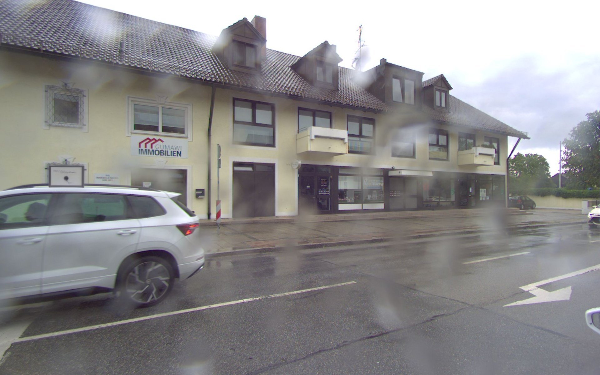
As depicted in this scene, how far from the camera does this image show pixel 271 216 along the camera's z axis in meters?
14.2

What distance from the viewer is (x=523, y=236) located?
11.2 m

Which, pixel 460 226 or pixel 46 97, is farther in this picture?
pixel 460 226

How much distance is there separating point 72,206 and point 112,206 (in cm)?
43

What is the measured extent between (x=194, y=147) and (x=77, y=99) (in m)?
4.52

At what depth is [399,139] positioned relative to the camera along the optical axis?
21012mm

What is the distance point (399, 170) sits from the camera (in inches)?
728

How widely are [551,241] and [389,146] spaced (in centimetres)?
1087

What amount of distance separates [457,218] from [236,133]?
12520 millimetres

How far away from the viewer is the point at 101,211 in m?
4.08

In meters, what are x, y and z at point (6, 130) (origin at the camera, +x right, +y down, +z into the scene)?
(-10.24, -1.96, 10.66)

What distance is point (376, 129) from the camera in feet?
62.2

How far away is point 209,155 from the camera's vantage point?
14053 millimetres

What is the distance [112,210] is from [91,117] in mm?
10043

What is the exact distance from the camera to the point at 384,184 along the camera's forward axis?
63.6ft

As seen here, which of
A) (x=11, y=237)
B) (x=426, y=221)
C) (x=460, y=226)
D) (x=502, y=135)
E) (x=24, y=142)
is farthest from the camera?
(x=502, y=135)

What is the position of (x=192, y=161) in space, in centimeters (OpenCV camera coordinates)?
(-487, -121, 1368)

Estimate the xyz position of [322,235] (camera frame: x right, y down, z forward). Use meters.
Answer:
(0.69, 1.48, 10.32)

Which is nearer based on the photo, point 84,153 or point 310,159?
point 84,153

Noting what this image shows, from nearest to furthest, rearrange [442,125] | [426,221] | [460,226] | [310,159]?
[460,226] < [426,221] < [310,159] < [442,125]

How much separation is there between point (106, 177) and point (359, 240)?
999 cm

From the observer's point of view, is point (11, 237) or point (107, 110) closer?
point (11, 237)

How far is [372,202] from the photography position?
18.8 m
